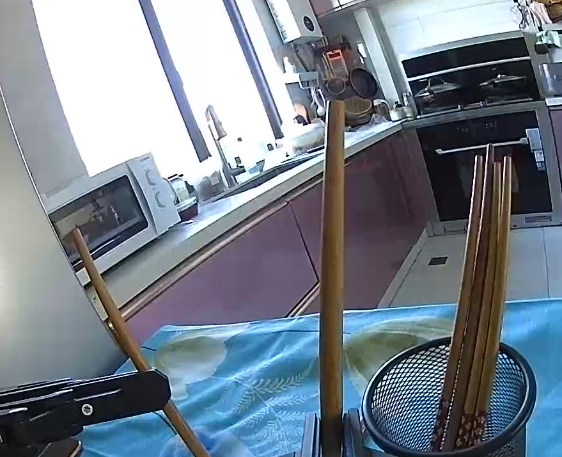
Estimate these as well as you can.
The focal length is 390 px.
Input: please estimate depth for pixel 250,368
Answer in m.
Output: Around 0.41 metres.
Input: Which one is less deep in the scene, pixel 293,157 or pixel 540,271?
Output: Pixel 540,271.
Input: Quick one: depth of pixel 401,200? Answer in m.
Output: Around 2.22 metres.
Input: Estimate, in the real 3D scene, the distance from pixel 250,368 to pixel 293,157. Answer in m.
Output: Around 1.80 metres.
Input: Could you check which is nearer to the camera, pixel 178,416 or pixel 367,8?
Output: Pixel 178,416.
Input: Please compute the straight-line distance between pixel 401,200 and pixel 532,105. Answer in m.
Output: Around 0.97 metres.
